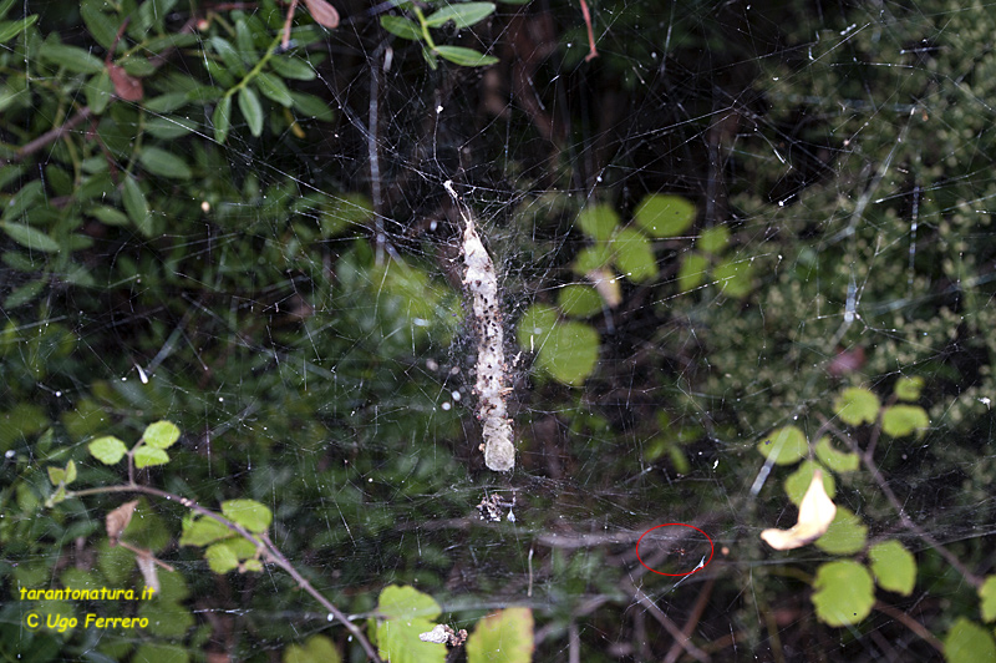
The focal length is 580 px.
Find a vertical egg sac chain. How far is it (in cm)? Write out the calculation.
Location: (486, 344)
Endpoints: (448, 180), (503, 471)
Apparent size = √((503 - 448)² + (471 - 180)²) = 296 px
Actual size ≈ 10.9 cm
Depth = focal length · actual size / apparent size = 580 · 10.9 / 296 = 21.4 cm
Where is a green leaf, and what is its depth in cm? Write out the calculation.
Location: (843, 593)
Endpoints: (839, 624), (847, 560)
Apparent size = √((847 - 839)² + (624 - 560)²) = 64 px
Actual size ≈ 2.5 cm
Depth = focal length · actual size / apparent size = 580 · 2.5 / 64 = 22.7 cm
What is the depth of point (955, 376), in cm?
21.4
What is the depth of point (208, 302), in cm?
21.3
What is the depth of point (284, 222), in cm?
21.0
